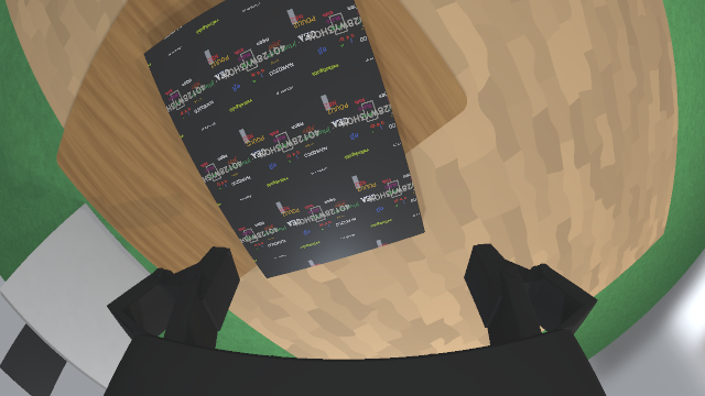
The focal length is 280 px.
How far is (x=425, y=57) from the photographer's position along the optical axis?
177 mm

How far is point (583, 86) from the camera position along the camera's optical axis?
7.31 inches

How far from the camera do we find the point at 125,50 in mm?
153

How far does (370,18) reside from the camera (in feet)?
0.534

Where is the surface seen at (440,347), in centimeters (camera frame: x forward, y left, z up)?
(35.4, -12.7, -21.6)

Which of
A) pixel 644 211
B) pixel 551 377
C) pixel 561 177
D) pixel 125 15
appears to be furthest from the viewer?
pixel 644 211

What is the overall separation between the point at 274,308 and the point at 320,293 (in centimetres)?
6.0

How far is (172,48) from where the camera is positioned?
0.497 feet

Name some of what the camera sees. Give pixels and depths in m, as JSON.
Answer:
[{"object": "book", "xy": [290, 129], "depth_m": 0.188}]

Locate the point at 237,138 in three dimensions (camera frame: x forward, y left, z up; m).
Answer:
(0.188, 0.083, 0.043)

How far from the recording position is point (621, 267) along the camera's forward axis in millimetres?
324

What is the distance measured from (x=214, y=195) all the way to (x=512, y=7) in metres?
0.281

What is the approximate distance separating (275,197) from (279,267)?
0.242 ft

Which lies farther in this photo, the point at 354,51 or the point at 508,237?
the point at 508,237

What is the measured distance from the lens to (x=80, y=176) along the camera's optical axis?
0.199 meters

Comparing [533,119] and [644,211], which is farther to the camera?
[644,211]

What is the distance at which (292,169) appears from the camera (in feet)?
0.663

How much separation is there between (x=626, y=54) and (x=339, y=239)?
356 millimetres
